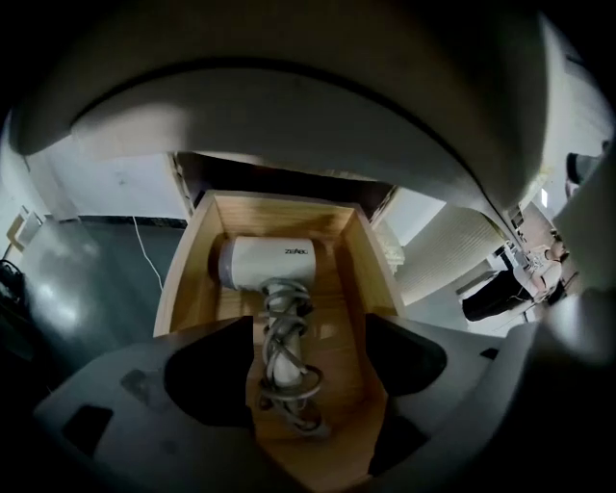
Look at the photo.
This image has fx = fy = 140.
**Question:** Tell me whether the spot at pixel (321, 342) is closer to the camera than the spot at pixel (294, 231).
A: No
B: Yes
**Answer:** B

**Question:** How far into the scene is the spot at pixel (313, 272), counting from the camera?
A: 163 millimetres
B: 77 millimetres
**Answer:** A

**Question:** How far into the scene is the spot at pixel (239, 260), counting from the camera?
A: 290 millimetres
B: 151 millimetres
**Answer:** B

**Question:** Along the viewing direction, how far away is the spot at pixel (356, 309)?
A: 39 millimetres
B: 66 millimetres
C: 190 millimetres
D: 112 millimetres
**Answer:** C

